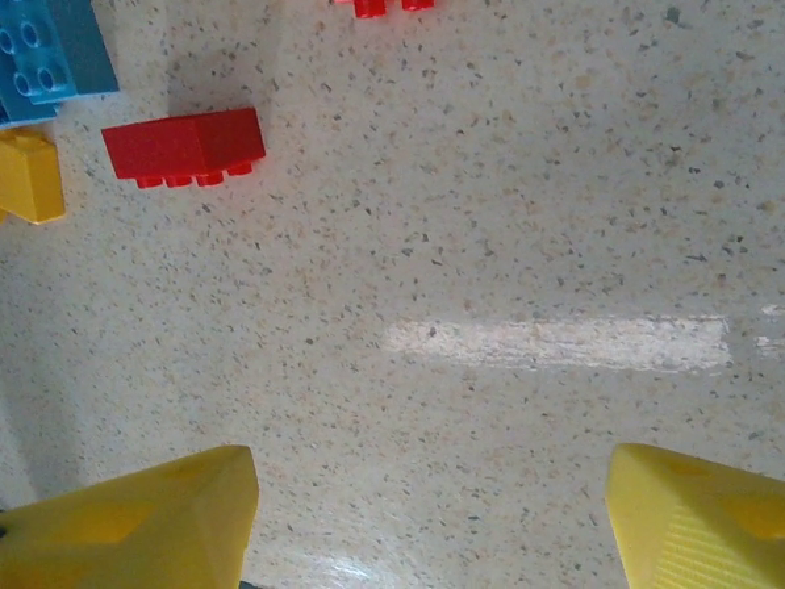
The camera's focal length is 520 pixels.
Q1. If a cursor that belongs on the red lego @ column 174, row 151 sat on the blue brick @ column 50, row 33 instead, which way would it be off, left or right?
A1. Left.

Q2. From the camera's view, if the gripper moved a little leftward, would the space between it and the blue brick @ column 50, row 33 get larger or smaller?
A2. Smaller.

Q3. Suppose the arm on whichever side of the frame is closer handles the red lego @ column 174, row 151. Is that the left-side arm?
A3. Yes.

